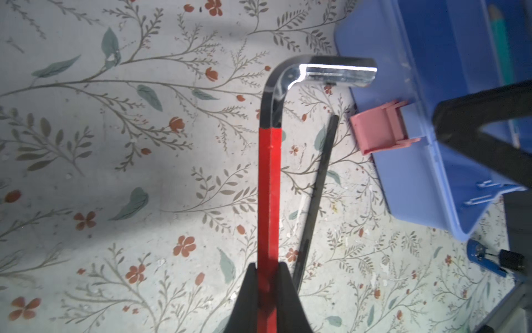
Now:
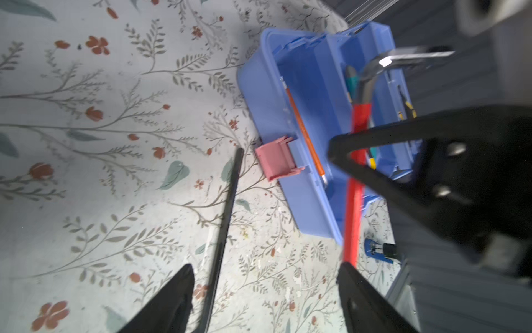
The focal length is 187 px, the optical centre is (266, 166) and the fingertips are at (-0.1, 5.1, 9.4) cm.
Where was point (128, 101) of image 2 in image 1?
[237, 62]
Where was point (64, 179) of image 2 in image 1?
[192, 133]
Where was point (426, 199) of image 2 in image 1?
out of view
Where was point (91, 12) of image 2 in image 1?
out of view
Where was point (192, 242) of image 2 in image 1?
[286, 207]
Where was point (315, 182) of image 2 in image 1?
[433, 157]
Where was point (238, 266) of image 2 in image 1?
[327, 239]
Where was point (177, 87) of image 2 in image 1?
[277, 47]
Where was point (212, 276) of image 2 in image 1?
[303, 244]
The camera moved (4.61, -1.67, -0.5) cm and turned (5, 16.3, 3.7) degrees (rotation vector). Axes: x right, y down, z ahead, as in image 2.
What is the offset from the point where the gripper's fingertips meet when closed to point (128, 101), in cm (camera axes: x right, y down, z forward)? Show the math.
In image 1: (237, 62)
Lens distortion: small
With the camera's turn undone = (237, 62) rotated by (-5, -16.3, -3.7) degrees = (174, 78)
Shift in x = 174 - 128 = 46 px
Pixels from centre = 174 - 266 = -92 px
Depth = (focal length * move right - pixels from centre * move ahead) / shift = (187 * 4.61 - (-92) * (-0.5)) / 46 = (862.07 - 46) / 46 = 816.07 / 46 = 17.7 cm
Right of the camera: about -13.0 cm
Down from the camera: about -5.7 cm
From the fingertips = (right, down, depth) - fingertips = (-13.0, -5.7, 17.7) - (-0.1, 5.1, 9.4) = (-12.9, -10.8, 8.3) cm
Between the fingers? no
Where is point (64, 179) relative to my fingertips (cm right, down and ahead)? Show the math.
In image 1: (192, 133)
Lens distortion: small
With the camera's turn undone = (192, 133) rotated by (-5, -16.3, -3.7) degrees = (120, 153)
Shift in x = 120 - 64 = 56 px
Pixels from centre = 120 - 266 = -146 px
Depth = (focal length * move right - pixels from centre * move ahead) / shift = (187 * 4.61 - (-146) * (-0.5)) / 56 = (862.07 - 73) / 56 = 789.07 / 56 = 14.1 cm
Right of the camera = (x - centre x) * depth / focal length = (64 - 266) * 14.1 / 187 = -15.2 cm
Down from the camera = (y - centre y) * depth / focal length = (179 - 166) * 14.1 / 187 = 1.0 cm
From the fingertips = (right, down, depth) - fingertips = (-15.2, 1.0, 14.1) - (-0.1, 5.1, 9.4) = (-15.1, -4.1, 4.7) cm
Between the fingers? no
